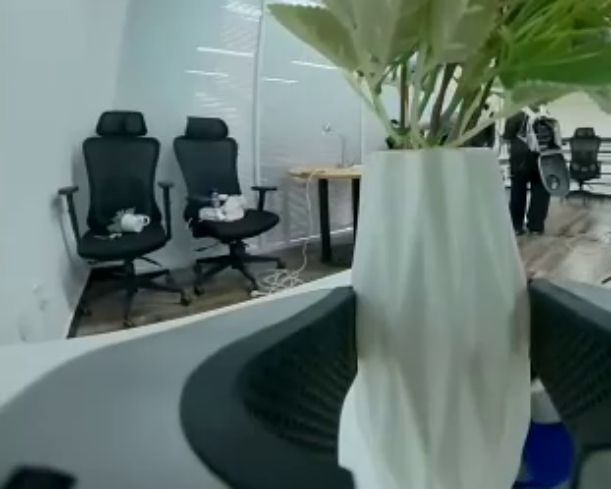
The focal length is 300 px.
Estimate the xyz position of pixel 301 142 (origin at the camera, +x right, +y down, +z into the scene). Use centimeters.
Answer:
(-7.1, -90.9, 270.3)

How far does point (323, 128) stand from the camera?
2710 millimetres

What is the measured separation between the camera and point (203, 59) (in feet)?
7.087

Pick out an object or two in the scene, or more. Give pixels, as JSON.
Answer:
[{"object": "vase", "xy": [433, 279]}]

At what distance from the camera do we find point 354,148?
293.3 cm

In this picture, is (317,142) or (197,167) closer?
(197,167)

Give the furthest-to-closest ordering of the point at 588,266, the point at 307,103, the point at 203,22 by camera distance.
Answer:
the point at 307,103, the point at 203,22, the point at 588,266

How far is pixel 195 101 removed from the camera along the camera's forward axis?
7.377 ft

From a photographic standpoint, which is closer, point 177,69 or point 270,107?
point 177,69

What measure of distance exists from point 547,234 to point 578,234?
1.062ft

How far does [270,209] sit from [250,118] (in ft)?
2.613

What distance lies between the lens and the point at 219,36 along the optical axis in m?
2.131

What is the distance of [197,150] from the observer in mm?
2199

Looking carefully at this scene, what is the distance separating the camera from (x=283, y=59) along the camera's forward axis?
239.4 centimetres

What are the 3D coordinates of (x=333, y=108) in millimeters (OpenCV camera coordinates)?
(201, -1277, 2709)

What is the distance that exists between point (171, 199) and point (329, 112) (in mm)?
1544

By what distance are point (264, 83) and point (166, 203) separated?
1.269 metres

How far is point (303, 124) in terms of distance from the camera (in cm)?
265.9
